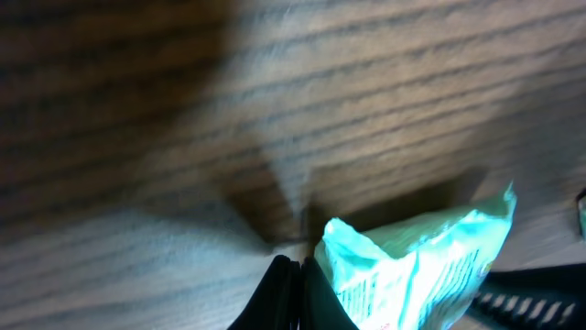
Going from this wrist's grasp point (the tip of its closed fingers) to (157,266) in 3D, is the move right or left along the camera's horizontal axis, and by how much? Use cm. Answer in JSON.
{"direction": "left", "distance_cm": 3.8}

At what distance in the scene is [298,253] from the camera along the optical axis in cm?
10.5

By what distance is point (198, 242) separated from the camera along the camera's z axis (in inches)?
3.39

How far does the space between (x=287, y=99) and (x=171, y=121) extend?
0.087 feet

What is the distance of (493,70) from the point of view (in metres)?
0.090

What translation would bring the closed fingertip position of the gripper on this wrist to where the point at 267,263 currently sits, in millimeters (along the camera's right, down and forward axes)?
(-8, 0, 7)

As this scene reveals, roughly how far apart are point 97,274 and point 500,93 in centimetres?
13.3

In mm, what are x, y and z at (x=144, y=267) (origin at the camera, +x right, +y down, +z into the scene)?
(-43, 29, 84)

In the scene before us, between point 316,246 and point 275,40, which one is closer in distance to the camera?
point 275,40

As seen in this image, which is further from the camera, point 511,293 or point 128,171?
point 511,293

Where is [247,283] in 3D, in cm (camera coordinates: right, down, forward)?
(-1.6, 4.1, 10.4)

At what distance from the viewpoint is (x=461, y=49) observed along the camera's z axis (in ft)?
0.267

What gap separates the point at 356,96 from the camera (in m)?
0.078

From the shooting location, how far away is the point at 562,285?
0.388ft

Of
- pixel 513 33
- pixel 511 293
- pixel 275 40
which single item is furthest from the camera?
pixel 511 293

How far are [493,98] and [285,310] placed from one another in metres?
0.092

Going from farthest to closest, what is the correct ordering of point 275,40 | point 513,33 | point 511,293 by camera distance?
point 511,293
point 513,33
point 275,40

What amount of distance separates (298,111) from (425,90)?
0.039 metres

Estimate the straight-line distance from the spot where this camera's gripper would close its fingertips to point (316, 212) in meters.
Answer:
0.020

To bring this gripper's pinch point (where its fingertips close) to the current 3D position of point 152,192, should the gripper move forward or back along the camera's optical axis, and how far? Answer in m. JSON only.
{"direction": "back", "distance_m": 0.023}

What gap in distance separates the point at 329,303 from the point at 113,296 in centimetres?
6.5

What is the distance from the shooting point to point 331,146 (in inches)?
3.31

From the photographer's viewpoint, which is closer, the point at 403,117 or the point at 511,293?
the point at 403,117

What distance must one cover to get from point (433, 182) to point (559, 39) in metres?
0.059

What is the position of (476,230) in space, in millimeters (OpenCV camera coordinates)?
(63, 22, 102)

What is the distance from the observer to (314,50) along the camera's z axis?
6.7cm

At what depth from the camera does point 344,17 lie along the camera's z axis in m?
0.065
